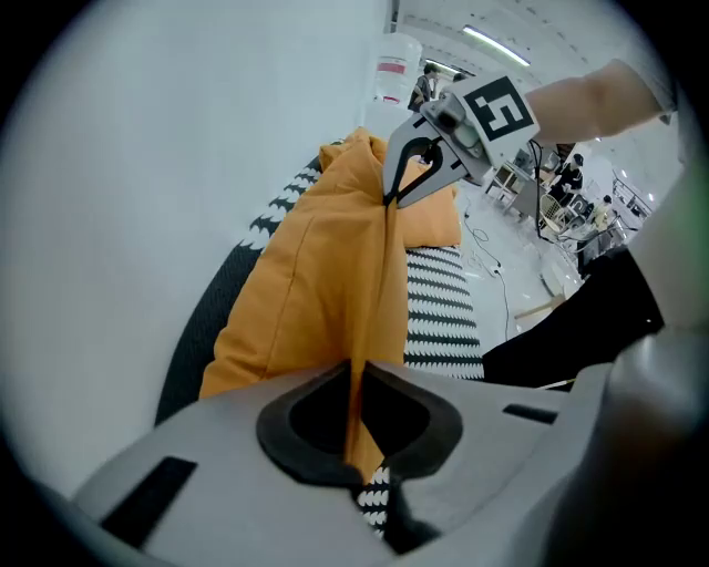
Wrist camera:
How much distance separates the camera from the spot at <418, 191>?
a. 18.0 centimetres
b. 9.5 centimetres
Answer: a. 18.0 centimetres
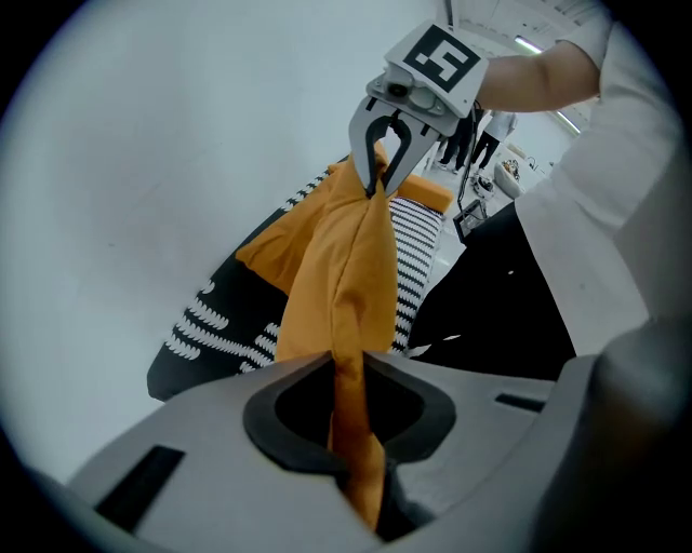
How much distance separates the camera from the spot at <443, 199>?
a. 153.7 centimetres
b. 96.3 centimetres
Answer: b. 96.3 centimetres
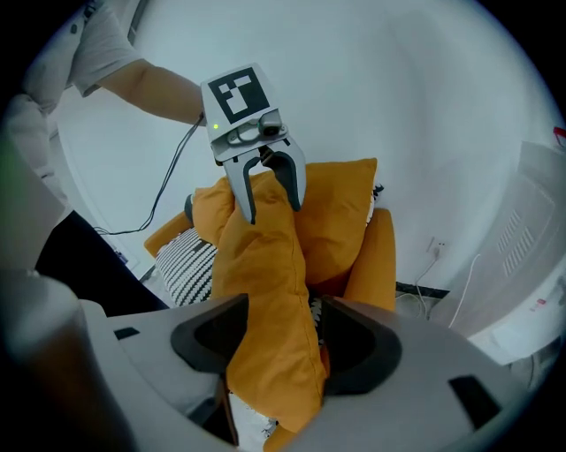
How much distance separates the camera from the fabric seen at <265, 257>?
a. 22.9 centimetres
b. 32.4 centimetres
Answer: a. 22.9 centimetres
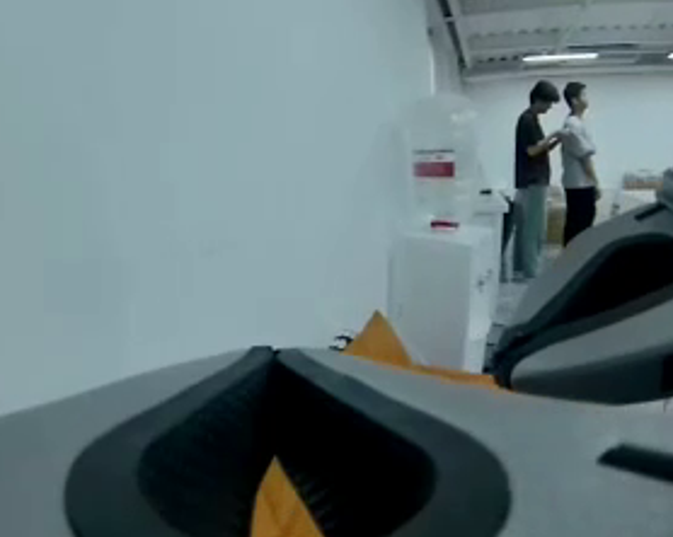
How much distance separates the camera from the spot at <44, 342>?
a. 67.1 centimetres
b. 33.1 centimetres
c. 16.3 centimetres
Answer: b. 33.1 centimetres
